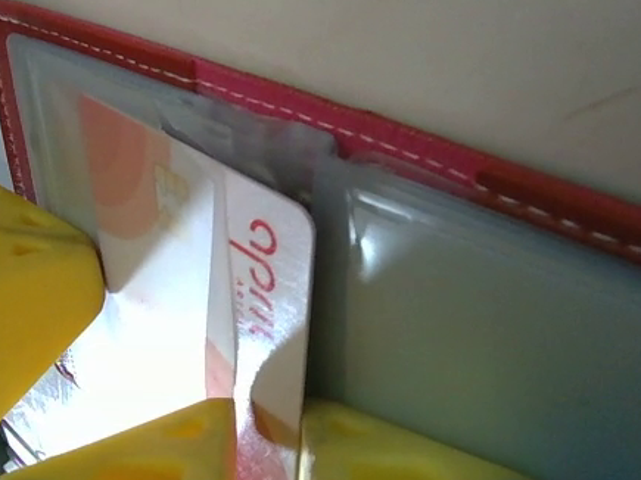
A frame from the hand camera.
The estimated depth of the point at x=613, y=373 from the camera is 2.4 in.
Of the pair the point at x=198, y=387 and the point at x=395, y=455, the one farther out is the point at x=198, y=387.
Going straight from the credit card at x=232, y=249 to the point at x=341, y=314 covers 0.7 in.
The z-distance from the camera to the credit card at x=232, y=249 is 3.3 in.
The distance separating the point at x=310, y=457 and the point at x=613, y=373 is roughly 1.4 in.
